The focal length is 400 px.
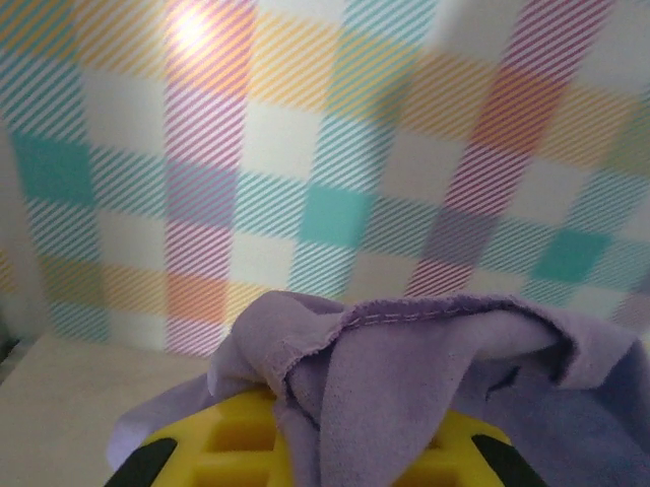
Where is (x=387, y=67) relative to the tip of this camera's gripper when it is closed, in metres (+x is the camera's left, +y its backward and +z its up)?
(-0.072, -0.331, 0.225)

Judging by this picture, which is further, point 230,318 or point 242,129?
point 230,318

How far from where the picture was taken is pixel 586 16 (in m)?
0.401

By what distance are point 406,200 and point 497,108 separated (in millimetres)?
148

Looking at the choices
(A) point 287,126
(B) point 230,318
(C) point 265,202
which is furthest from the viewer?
(B) point 230,318

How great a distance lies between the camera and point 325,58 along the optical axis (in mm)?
417

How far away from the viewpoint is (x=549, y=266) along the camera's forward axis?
1.905 feet

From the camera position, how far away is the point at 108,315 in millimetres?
608

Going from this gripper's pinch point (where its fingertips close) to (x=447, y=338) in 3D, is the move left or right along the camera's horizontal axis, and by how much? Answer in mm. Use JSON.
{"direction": "right", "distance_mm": 23}

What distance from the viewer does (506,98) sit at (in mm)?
445

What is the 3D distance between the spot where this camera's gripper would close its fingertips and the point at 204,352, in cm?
61.2

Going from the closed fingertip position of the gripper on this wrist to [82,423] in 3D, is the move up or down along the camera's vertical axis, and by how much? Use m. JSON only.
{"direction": "down", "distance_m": 0.205}

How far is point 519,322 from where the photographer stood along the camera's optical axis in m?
0.081

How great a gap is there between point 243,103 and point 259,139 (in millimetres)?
43

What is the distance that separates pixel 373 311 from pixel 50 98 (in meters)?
0.500

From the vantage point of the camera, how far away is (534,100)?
44.8cm

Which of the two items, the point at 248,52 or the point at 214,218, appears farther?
the point at 214,218

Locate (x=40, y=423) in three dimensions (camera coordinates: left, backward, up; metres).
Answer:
(0.366, -0.518, -0.235)

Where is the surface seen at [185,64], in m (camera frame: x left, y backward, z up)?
(0.141, -0.417, 0.190)

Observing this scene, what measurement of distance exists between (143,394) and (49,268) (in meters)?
0.225

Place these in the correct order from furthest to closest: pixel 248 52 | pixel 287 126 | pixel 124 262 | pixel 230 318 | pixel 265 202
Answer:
pixel 230 318
pixel 124 262
pixel 265 202
pixel 287 126
pixel 248 52

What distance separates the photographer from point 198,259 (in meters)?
0.556

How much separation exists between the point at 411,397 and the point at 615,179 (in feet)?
1.904

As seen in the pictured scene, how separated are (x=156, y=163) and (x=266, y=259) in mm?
188

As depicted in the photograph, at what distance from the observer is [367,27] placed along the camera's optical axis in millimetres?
402

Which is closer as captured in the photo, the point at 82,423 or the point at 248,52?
the point at 248,52

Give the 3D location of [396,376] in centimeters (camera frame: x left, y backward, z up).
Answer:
(-1.4, -6.9, -2.3)
